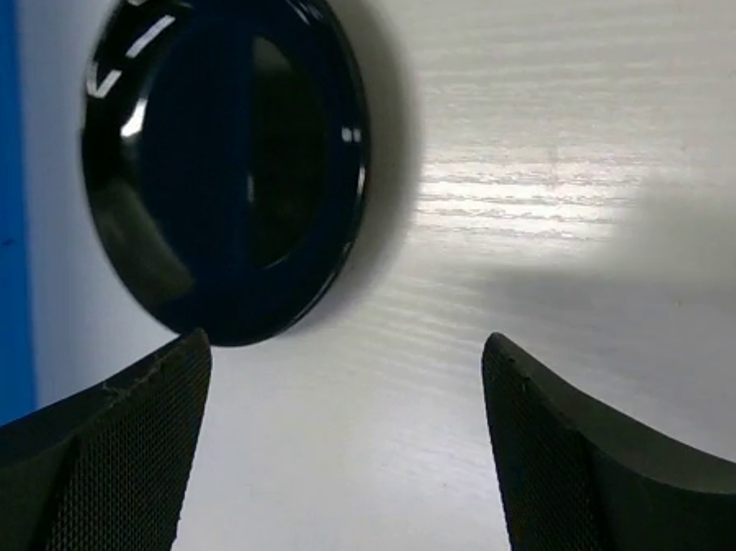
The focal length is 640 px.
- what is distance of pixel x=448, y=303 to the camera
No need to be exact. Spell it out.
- eight inches
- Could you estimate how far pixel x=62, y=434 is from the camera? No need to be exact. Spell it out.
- three inches
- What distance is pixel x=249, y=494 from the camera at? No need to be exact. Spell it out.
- eleven inches
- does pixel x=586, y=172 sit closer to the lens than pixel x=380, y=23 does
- yes
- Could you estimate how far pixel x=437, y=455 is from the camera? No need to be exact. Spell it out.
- nine inches
